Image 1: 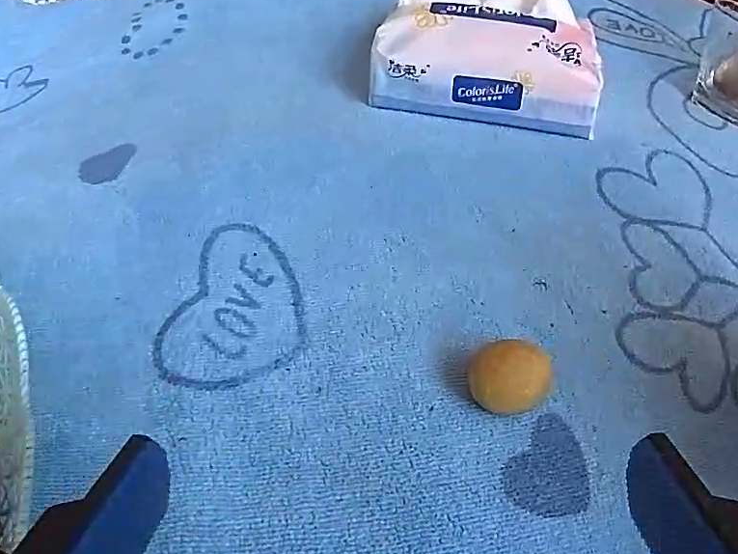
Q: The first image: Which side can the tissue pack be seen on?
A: Right
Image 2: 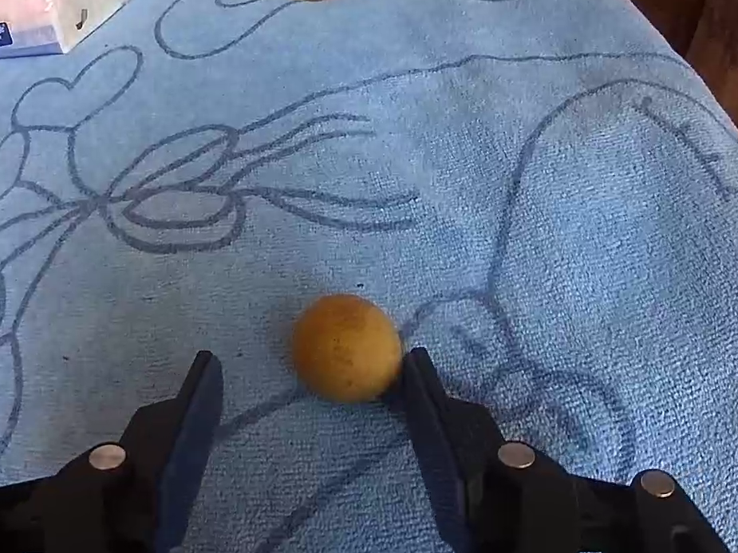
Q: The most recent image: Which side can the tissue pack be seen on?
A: Left
